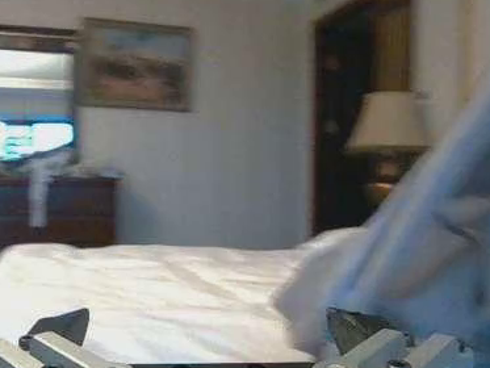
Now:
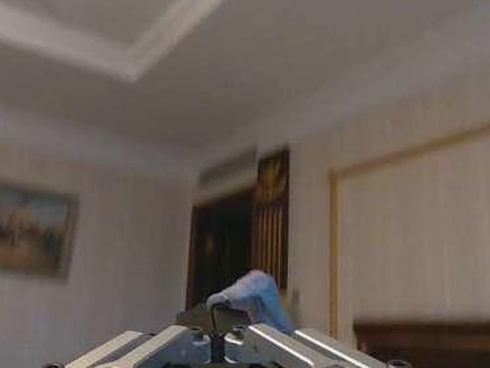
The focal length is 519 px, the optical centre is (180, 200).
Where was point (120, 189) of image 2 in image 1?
[234, 16]
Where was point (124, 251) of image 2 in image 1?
[244, 78]
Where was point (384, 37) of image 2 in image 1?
out of view
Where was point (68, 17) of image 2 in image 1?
out of view
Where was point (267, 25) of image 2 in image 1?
out of view
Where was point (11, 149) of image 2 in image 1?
out of view
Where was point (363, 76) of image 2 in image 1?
out of view
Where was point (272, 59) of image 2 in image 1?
out of view
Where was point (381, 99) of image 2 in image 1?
out of view
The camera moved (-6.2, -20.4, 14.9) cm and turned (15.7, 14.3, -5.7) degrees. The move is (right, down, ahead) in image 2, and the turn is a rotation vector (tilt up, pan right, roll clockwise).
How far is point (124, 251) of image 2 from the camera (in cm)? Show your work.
Same point in image 1: (244, 78)
Lens distortion: small
Corrected for the turn = (244, 78) rotated by (-15.7, -14.3, 5.7) degrees = (118, 223)
Shift in y = 223 − 251 = -28 px
Pixels from centre = 223 − 200 = 23 px
Depth = (focal length × move down − pixels from centre × move ahead) ÷ shift = (519 × (-20.4) − 23 × 14.9) ÷ (-28) = (-10587.6 − 342.7) ÷ (-28) = -10930.3 ÷ (-28) = 390.4 cm
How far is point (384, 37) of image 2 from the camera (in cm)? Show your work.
Same point in image 1: out of view, so can't triangulate
Depth by eye ≈ 251.2 cm
